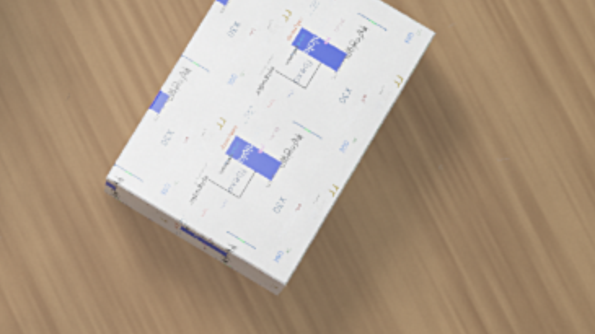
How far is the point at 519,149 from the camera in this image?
99.9 cm

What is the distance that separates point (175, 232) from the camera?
38.14 inches

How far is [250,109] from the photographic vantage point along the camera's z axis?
0.951m

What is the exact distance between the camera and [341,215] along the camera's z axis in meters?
0.985

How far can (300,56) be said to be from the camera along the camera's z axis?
3.143 feet

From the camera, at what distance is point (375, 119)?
3.138 ft

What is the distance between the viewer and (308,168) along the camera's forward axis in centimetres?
94.9

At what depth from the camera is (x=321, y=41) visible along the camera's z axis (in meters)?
0.960
